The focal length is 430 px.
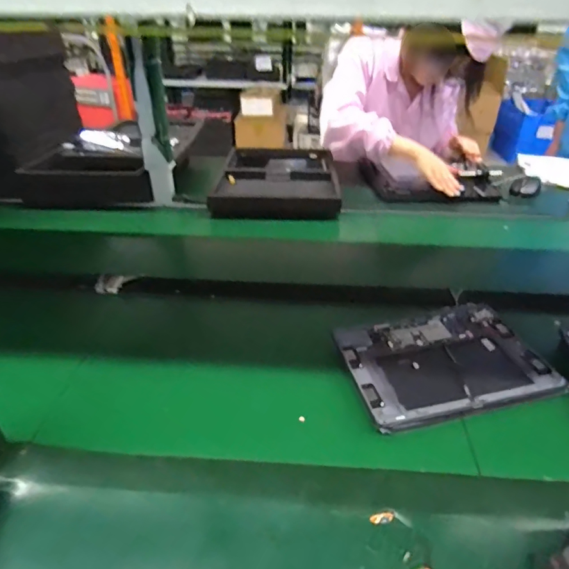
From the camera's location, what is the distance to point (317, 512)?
42.1cm

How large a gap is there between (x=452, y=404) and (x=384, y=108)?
3.063 feet

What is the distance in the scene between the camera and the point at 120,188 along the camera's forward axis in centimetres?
113.2

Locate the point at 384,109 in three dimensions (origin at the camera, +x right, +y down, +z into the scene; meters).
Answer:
(0.276, -0.485, 1.194)

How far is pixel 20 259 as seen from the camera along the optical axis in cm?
83.8

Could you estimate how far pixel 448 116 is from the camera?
1.272m

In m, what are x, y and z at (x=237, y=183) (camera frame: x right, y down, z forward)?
(-0.121, -0.259, 1.108)

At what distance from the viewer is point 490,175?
3.507 feet

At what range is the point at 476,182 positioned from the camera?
3.533 ft

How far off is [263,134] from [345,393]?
250.3cm

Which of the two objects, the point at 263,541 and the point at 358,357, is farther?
the point at 358,357

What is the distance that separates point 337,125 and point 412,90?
0.935 ft

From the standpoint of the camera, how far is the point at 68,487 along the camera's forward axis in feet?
1.415

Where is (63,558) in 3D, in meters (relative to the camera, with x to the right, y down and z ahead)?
(-0.201, 0.249, 0.393)

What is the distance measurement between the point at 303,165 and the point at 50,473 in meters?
0.913

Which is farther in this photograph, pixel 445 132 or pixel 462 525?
pixel 445 132

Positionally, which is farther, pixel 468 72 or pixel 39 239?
pixel 468 72

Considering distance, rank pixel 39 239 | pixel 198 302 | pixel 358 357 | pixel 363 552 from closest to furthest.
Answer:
pixel 363 552 → pixel 358 357 → pixel 198 302 → pixel 39 239

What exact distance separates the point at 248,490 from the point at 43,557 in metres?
0.191

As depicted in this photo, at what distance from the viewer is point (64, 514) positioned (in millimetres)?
413

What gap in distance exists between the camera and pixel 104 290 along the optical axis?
72.8 centimetres

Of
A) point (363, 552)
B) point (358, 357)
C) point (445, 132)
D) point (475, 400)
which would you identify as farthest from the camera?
point (445, 132)

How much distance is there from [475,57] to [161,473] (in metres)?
1.105
